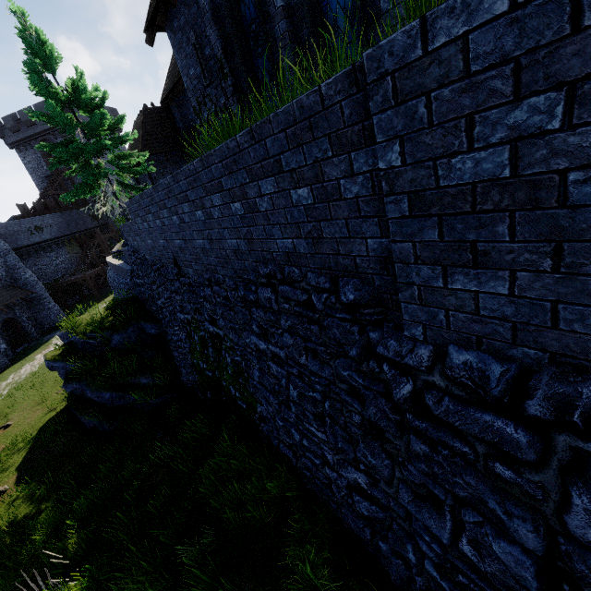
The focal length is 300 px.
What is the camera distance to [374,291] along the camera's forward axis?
2967mm

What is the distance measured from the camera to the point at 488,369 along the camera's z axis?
2201 mm

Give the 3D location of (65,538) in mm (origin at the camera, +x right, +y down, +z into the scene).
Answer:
(-5540, 5851, 7105)

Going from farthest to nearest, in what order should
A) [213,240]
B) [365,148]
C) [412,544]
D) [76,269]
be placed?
[76,269], [213,240], [412,544], [365,148]

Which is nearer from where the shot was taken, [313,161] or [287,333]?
[313,161]

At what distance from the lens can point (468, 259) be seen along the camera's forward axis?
6.69 feet

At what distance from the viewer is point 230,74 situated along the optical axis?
945 cm

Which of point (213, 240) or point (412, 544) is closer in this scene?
point (412, 544)

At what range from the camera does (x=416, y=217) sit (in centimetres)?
219

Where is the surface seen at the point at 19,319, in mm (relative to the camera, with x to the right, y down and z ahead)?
(-24355, 2162, 26109)

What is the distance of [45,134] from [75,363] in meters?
43.1

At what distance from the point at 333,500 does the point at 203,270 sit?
16.8 feet

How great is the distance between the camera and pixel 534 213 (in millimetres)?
1655

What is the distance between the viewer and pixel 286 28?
23.5 feet

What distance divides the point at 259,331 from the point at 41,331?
32.6m

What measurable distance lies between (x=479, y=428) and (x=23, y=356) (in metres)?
31.5

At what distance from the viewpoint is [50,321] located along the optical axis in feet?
92.8

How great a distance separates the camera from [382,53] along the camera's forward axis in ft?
6.15

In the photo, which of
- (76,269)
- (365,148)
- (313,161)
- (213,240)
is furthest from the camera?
(76,269)

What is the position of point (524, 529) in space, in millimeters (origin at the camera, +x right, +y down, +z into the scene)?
(1709, 1750, 2209)

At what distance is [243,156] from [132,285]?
13564 millimetres

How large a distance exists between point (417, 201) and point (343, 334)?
1729mm

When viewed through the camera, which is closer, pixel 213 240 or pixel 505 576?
pixel 505 576
